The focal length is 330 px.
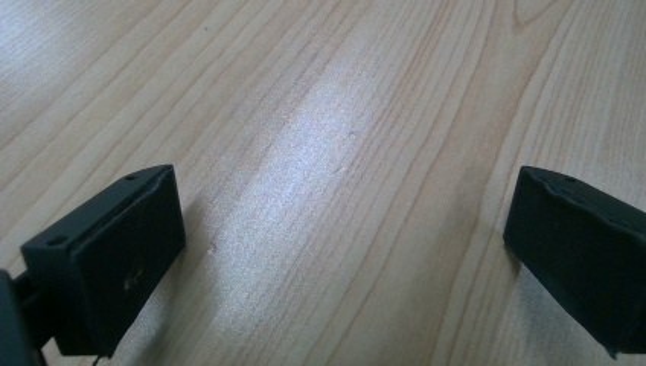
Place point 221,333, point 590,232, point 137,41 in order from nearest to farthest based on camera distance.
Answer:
point 590,232 < point 221,333 < point 137,41

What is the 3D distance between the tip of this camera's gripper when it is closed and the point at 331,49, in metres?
0.054

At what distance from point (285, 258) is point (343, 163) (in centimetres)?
3.4

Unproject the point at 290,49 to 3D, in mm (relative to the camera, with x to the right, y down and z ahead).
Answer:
(-12, -50, 123)

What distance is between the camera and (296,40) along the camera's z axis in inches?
4.93

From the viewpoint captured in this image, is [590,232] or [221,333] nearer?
[590,232]

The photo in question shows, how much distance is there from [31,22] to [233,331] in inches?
5.52

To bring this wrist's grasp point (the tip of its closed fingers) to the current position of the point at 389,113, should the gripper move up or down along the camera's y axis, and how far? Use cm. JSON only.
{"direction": "up", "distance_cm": 2.6}

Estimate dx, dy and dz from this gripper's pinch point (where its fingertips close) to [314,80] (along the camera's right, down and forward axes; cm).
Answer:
(-1.3, -3.9, 0.6)

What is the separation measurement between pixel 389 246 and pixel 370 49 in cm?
7.4

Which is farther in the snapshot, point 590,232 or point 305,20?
point 305,20

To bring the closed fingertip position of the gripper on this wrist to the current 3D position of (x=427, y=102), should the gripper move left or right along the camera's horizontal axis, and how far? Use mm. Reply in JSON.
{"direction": "right", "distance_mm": 26}

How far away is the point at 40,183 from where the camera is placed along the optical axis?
0.102 metres

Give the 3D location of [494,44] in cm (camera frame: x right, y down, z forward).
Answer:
(6.6, -5.3, 12.6)

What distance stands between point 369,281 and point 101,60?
0.401 feet

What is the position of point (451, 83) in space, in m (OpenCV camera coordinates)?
(0.046, -0.036, 0.118)

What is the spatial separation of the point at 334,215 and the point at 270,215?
19mm

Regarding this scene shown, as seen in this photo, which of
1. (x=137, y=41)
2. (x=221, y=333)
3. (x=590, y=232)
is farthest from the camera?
(x=137, y=41)

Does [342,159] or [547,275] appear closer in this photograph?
[547,275]

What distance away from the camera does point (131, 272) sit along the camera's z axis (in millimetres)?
67

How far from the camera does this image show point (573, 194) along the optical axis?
69 mm

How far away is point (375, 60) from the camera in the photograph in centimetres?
12.2

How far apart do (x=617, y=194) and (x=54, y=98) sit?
0.618 feet

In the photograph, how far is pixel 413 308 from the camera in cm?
9.0

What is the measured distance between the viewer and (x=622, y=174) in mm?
105

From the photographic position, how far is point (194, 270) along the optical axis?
3.66 inches

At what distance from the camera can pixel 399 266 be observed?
0.094 meters
